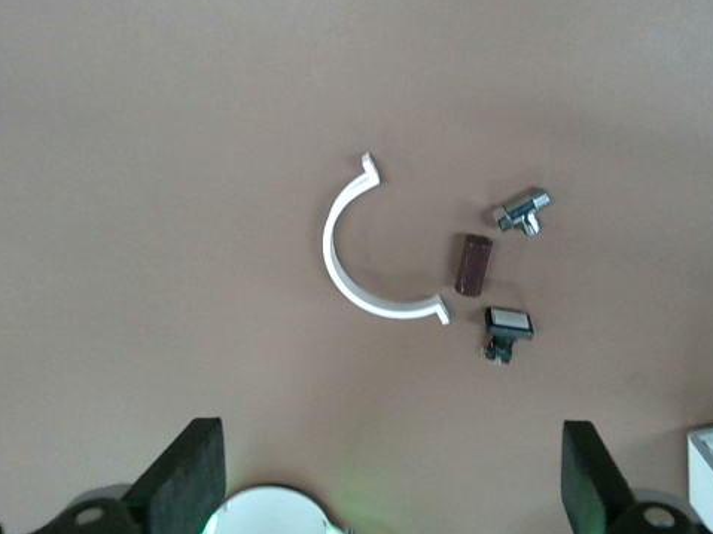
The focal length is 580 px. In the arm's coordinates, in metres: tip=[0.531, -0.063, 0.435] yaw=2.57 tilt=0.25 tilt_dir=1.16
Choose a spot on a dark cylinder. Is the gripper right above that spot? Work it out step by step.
Dark cylinder: pixel (475, 255)
Where the gripper would land: (399, 154)
Gap right in the image ≈ 0.075 m
Gap up in the image ≈ -0.104 m
Image right, in the arm's axes = (cos(yaw), sin(yaw)) = (cos(2.57), sin(2.57)) = (-0.841, 0.541)
Image up, in the arm's axes = (-sin(yaw), cos(yaw)) = (-0.541, -0.841)
Move = gap right × image right + gap up × image up = 0.075 × (-0.841, 0.541) + (-0.104) × (-0.541, -0.841) = (-0.007, 0.128) m
Goal = tip + move = (0.531, -0.063) + (-0.007, 0.128) = (0.524, 0.065) m
Distance to move = √((-0.007)² + 0.128²) = 0.128 m
Lined up (within 0.02 m)? 0.128 ≥ 0.02, so no
